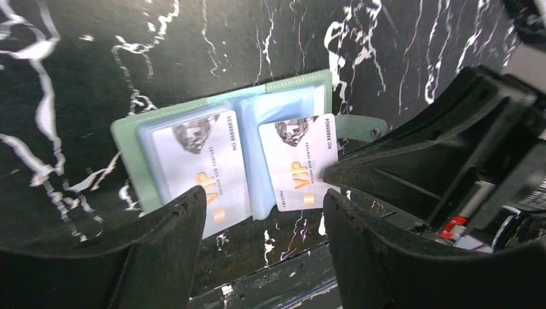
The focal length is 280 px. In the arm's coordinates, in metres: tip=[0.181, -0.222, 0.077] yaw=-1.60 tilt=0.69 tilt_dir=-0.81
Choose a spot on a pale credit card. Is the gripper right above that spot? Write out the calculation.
Pale credit card: pixel (298, 140)
Where the gripper would land: (226, 156)
Error right in the picture: about 0.052 m
Error up in the picture: about 0.007 m
Picture right, in the arm's axes = (cos(yaw), sin(yaw)) = (cos(-1.60), sin(-1.60)) = (-0.029, -1.000)
Picture up, in the arm's axes = (-sin(yaw), cos(yaw)) = (1.000, -0.029)
Move = error right * picture right + error up * picture up = 0.052 * (-0.029, -1.000) + 0.007 * (1.000, -0.029) = (0.005, -0.052) m
Goal = tip + move = (0.181, -0.222) + (0.005, -0.052) = (0.186, -0.274) m
Length of the move = sqrt(0.005^2 + (-0.052)^2) = 0.052 m
Lined up (within 0.02 m)? 0.052 >= 0.02, so no
